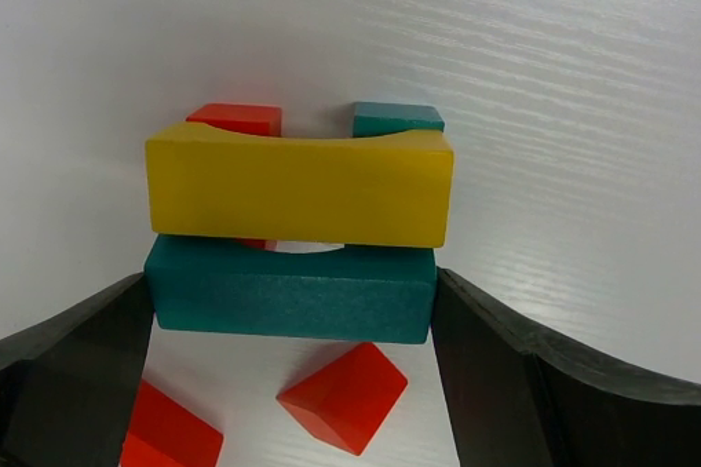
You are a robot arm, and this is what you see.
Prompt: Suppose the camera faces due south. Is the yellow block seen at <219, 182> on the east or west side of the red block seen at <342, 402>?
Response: East.

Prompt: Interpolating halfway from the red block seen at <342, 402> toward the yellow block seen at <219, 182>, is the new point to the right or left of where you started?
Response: Left.

